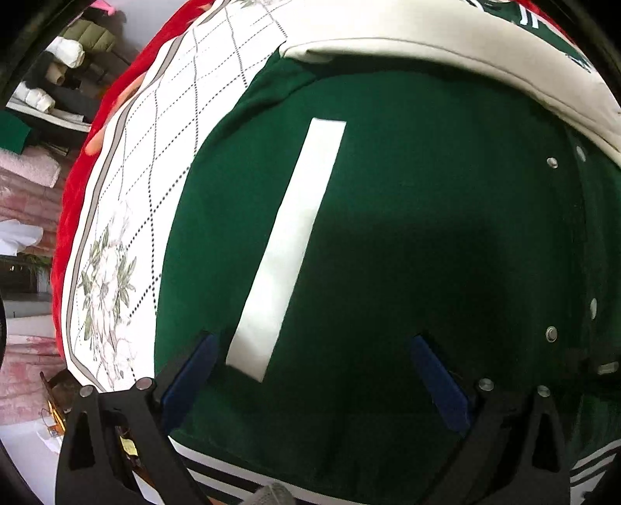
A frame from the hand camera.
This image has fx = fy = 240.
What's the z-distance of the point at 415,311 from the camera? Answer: 3.9 in
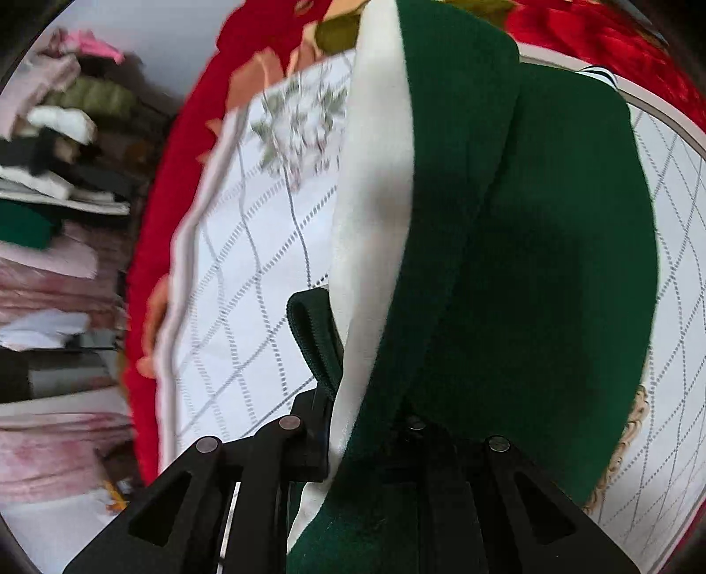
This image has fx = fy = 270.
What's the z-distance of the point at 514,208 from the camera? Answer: 4.1 in
